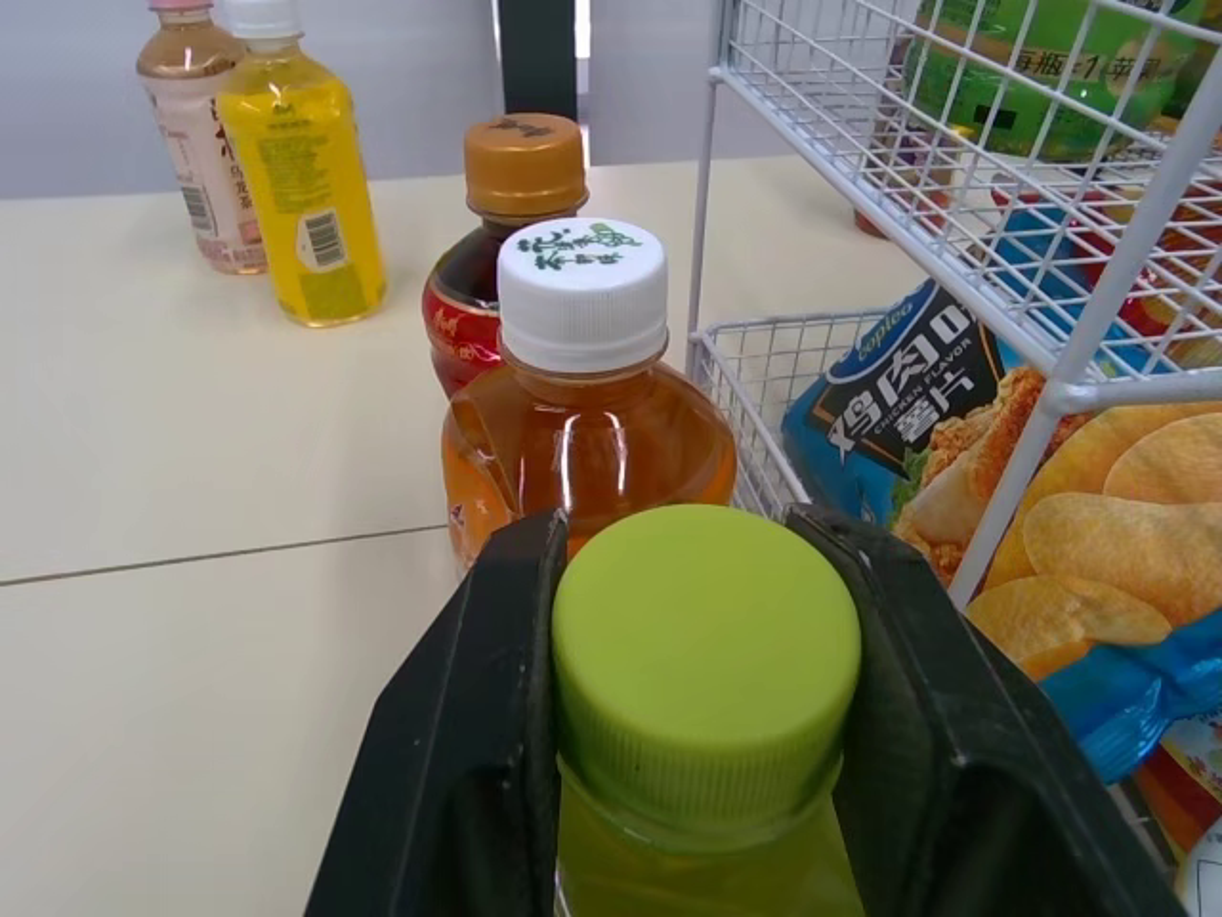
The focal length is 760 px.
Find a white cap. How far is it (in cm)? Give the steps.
Pixel: (579, 281)
Opposite edges: (499, 296), (665, 296)
Size in the image = 665 − 499 = 166 px
Real size ≈ 2.9 cm
Distance = focal length × real size / size in the image = 760 × 2.9 / 166 = 13.3 cm
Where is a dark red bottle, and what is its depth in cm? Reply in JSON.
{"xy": [524, 157], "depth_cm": 18.8}
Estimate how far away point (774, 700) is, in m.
0.066
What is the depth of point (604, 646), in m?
0.071
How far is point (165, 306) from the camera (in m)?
0.438
